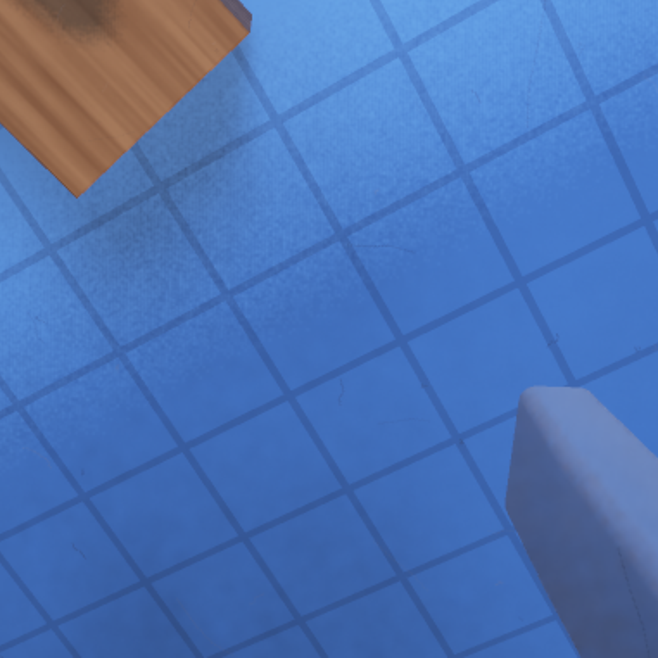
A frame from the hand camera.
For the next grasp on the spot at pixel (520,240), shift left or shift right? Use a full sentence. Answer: Aligning the TCP with the spot at pixel (520,240) requires a shift to the right.
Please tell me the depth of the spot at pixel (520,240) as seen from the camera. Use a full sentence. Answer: From where the picture was taken, the spot at pixel (520,240) is about 10 in away.
